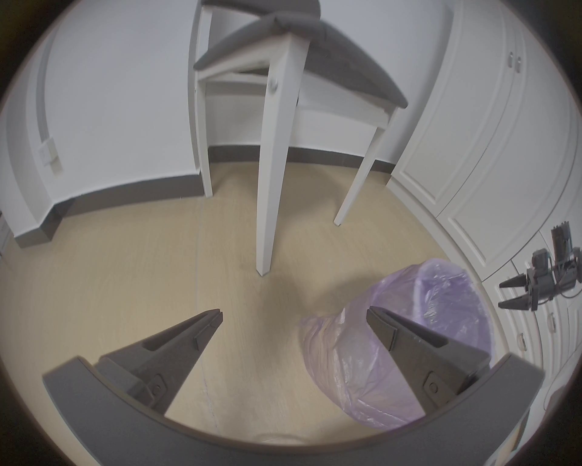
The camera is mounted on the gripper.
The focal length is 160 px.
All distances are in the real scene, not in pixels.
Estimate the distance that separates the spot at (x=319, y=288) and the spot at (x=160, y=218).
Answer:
54.4 cm.
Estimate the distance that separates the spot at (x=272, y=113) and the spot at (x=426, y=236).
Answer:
91.0 cm.
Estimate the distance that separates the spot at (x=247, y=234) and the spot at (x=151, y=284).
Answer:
29.8 cm.
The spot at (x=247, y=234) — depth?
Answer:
46.3 cm.
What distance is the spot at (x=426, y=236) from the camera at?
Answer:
65.6 cm.
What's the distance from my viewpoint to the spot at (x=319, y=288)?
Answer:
39.0 cm.
